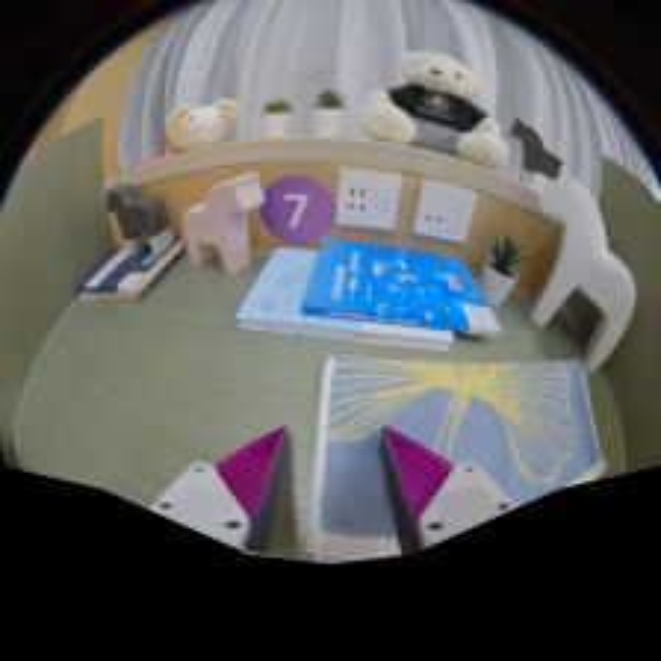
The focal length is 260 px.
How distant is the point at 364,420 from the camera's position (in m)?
0.199

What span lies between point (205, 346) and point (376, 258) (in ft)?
0.847

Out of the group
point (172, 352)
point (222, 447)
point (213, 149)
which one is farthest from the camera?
point (213, 149)

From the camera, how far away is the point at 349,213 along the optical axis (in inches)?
13.98

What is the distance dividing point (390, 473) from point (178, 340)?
0.267 metres

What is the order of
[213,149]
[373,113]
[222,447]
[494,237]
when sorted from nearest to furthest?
[222,447], [373,113], [213,149], [494,237]

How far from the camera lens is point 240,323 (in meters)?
0.284

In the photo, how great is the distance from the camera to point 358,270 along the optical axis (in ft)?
1.100

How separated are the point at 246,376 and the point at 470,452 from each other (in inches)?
8.55

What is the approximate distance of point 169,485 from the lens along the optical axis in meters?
0.150

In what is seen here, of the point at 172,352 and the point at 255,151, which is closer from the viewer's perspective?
the point at 172,352

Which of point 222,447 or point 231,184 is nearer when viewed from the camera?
point 222,447

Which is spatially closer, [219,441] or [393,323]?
[219,441]

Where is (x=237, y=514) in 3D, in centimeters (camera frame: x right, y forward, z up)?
(-3.2, 6.7, -6.4)

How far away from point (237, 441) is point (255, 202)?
27.7cm

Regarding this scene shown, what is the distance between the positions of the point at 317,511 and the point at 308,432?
71 millimetres

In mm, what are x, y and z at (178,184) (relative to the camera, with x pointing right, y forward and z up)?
(-266, 336, 254)

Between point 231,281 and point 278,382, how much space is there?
0.193 meters

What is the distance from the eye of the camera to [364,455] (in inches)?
6.95

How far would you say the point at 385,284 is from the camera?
0.313 m

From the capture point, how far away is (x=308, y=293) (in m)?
0.294

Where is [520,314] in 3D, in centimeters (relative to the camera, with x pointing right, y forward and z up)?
(31.3, 34.0, 2.5)

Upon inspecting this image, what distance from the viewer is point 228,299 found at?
1.068 ft
